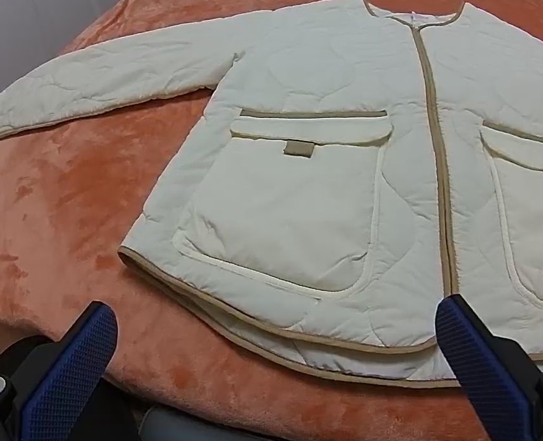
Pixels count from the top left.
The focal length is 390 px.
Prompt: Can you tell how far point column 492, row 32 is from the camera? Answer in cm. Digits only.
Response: 50.3

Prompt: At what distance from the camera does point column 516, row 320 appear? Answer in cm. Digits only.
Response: 25.0

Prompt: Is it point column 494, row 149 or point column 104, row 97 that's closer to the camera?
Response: point column 494, row 149

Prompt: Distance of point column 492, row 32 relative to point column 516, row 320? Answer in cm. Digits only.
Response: 48.1

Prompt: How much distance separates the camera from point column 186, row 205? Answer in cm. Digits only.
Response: 33.9

